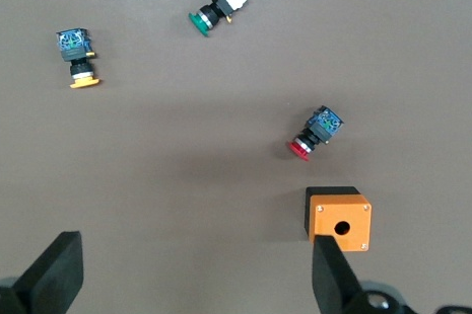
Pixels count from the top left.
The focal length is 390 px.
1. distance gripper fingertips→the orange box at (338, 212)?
The fingertips are 416 mm from the orange box.
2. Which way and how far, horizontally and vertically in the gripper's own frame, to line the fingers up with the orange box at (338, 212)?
The gripper should go 166 mm right and 136 mm down.
